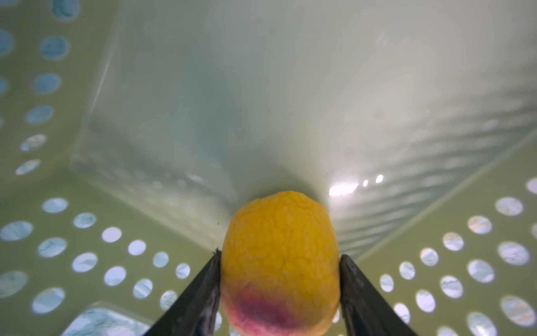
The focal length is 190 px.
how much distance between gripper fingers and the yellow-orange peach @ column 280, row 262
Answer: 0.8 inches.
